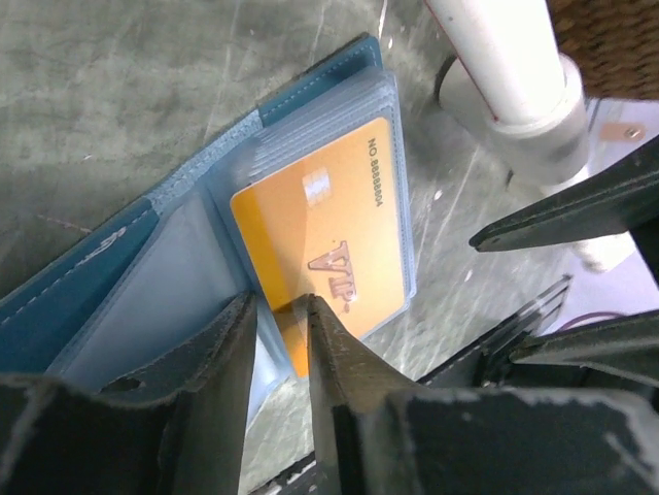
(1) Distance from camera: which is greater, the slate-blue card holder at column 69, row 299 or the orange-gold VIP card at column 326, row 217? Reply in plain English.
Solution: The orange-gold VIP card is further.
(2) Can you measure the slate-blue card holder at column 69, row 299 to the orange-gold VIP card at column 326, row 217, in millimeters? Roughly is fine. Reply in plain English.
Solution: It comes to 74 mm.
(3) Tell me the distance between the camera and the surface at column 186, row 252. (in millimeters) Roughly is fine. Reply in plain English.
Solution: Roughly 120 mm.
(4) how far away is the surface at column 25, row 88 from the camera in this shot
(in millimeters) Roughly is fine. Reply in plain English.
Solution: Close to 83 mm.
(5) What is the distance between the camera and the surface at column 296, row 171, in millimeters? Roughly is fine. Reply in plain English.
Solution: 122 mm, roughly.
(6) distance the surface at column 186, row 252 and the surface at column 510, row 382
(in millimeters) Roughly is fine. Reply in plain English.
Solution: The distance is about 457 mm.
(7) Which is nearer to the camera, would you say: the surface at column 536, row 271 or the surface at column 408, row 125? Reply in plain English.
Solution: Should be the surface at column 408, row 125.
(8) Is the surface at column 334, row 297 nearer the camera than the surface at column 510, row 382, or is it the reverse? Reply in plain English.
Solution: Looks like the surface at column 334, row 297.
